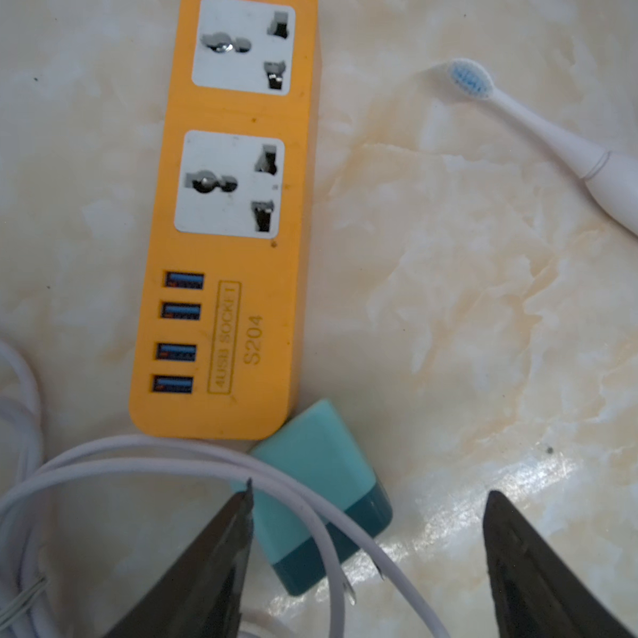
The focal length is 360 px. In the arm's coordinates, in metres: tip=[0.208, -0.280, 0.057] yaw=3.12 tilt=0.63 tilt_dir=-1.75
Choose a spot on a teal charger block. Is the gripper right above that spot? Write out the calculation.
Teal charger block: at (320, 485)
Where the gripper would land: (362, 484)
Error right in the picture ≈ -0.014 m
Error up in the picture ≈ 0.000 m
Picture right, in the arm's axes = (cos(yaw), sin(yaw)) = (cos(3.12), sin(3.12)) = (-1.000, 0.022)
Picture up, in the arm's axes = (-sin(yaw), cos(yaw)) = (-0.022, -1.000)
Move = error right × picture right + error up × picture up = -0.014 × (-1.000, 0.022) + 0.000 × (-0.022, -1.000) = (0.014, 0.000) m
New position = tip + move = (0.208, -0.280) + (0.014, 0.000) = (0.222, -0.280) m
Distance to move = √(0.014² + 0.000²) = 0.014 m
Lined up (within 0.02 m)? 0.014 < 0.02, so yes
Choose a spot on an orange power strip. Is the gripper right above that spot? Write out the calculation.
Orange power strip: at (222, 231)
Where the gripper would land: (362, 484)
Error right in the picture ≈ -0.047 m
Error up in the picture ≈ 0.078 m
Picture right, in the arm's axes = (cos(yaw), sin(yaw)) = (cos(3.12), sin(3.12)) = (-1.000, 0.022)
Picture up, in the arm's axes = (-sin(yaw), cos(yaw)) = (-0.022, -1.000)
Move = error right × picture right + error up × picture up = -0.047 × (-1.000, 0.022) + 0.078 × (-0.022, -1.000) = (0.045, -0.079) m
New position = tip + move = (0.208, -0.280) + (0.045, -0.079) = (0.253, -0.359) m
Distance to move = √(0.045² + (-0.079)²) = 0.091 m
Lined up (within 0.02 m)? 0.091 ≥ 0.02, so no
